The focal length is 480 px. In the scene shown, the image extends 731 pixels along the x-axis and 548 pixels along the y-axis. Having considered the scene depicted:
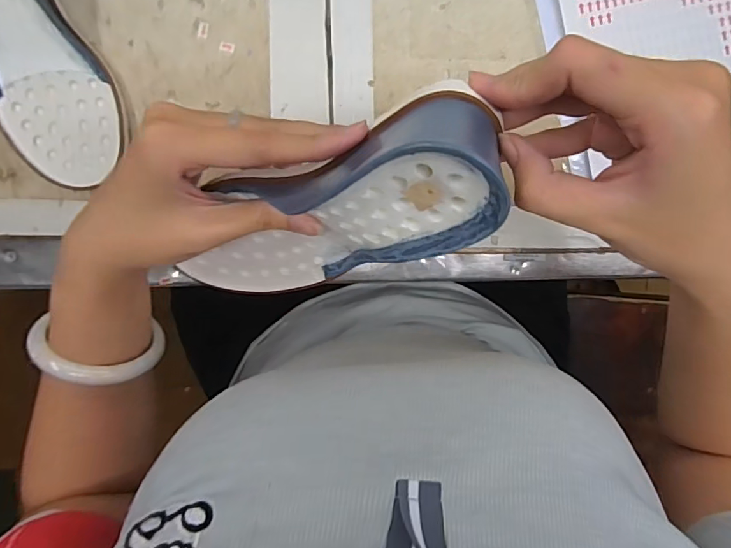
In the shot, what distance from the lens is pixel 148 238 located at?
0.257 metres

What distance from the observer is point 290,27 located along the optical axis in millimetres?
378

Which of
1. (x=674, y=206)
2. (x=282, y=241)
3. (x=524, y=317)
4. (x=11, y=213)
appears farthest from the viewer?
(x=524, y=317)

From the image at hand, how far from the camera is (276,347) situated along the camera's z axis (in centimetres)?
45.2

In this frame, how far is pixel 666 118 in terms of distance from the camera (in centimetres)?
15.4

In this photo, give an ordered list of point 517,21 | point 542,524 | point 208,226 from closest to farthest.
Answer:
point 542,524 → point 208,226 → point 517,21

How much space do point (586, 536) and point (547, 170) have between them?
15.1 cm

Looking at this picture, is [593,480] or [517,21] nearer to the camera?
[593,480]

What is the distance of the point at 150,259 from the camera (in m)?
0.265

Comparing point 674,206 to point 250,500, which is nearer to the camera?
point 674,206

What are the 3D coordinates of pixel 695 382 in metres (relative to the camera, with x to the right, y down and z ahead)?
(0.206, 0.067, 0.282)

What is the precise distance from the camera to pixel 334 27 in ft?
1.227

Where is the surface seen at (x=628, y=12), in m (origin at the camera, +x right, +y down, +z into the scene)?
(0.208, -0.207, 0.348)

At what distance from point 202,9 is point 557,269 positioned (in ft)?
1.185

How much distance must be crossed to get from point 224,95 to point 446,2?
19.1 cm

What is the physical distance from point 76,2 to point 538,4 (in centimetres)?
35.4

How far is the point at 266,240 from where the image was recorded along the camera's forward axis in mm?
318

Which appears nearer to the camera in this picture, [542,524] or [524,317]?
[542,524]

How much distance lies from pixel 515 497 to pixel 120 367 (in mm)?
251

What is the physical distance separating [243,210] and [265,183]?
18mm

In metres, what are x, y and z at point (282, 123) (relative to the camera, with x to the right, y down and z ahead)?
(-0.041, -0.076, 0.245)

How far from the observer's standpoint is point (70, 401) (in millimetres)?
336

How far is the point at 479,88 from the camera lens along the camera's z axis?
0.645ft
